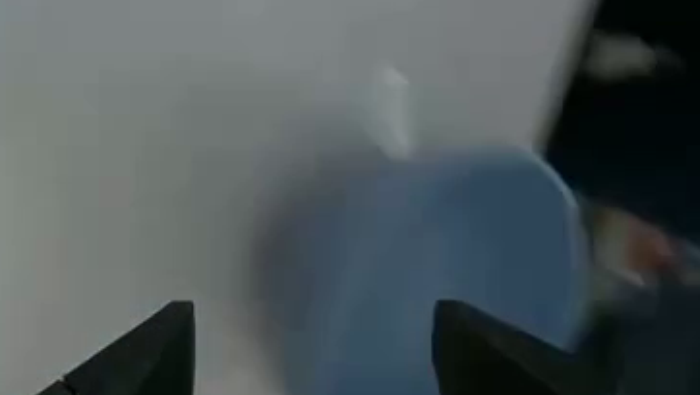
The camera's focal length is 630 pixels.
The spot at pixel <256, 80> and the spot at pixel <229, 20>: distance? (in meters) ~0.029 meters
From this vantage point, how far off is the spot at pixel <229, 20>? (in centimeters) ~25.6 centimeters
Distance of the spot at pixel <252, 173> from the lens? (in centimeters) ~28.3 centimeters
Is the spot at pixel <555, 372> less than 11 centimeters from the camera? yes
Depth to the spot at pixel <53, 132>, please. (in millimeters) ~220 millimeters
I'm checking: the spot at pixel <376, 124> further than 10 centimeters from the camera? yes
